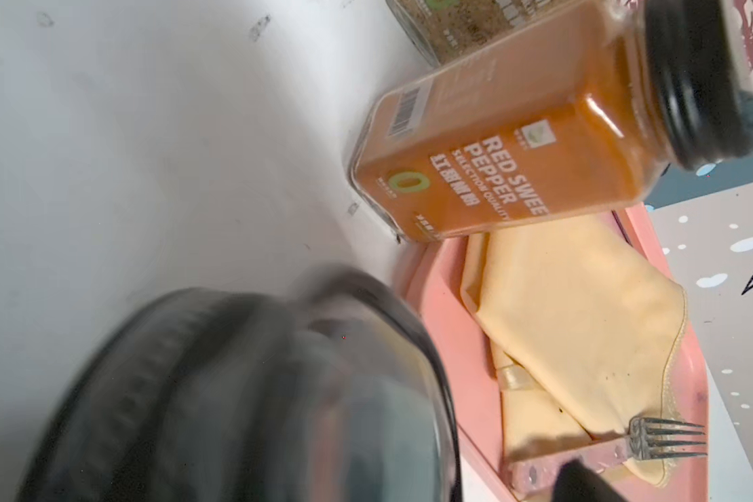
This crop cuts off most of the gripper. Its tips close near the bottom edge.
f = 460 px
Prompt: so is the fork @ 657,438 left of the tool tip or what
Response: No

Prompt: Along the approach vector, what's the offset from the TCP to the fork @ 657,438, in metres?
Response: About 0.15 metres, forward only.

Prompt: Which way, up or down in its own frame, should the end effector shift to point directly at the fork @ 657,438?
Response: You'd move down.

